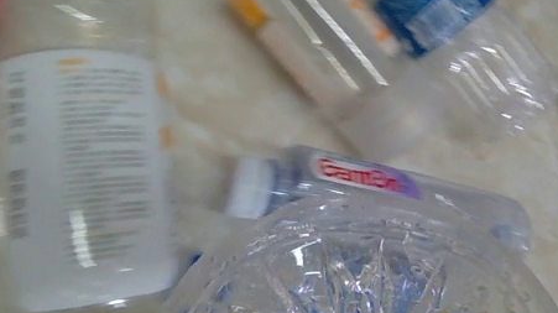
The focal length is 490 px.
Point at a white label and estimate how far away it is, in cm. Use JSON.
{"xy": [88, 163], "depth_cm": 18.6}
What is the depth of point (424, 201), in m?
0.268
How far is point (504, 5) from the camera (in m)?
0.379
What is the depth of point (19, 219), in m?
0.181
